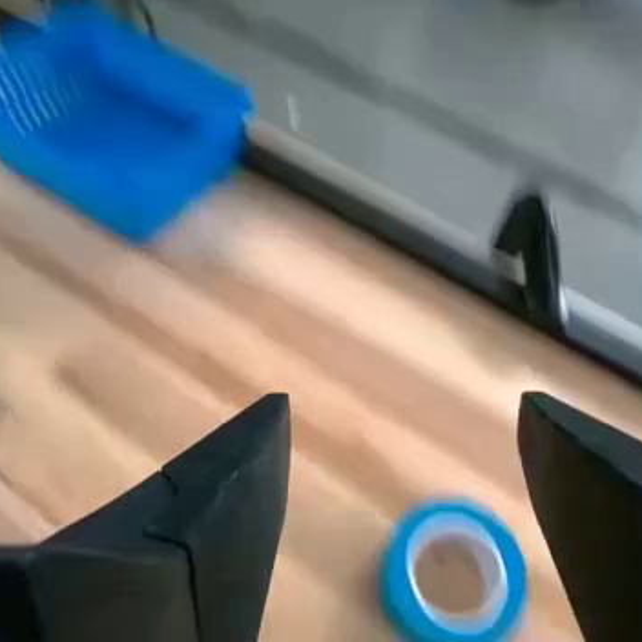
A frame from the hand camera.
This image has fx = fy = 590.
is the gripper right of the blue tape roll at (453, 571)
no
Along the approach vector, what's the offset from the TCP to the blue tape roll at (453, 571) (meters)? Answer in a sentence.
The axial distance from the jaws to the blue tape roll at (453, 571) is 0.11m.
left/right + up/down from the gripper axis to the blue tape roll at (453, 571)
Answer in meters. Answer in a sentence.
To line the gripper up with the blue tape roll at (453, 571) in its own frame, it should move 0.03m to the right and 0.15m down.
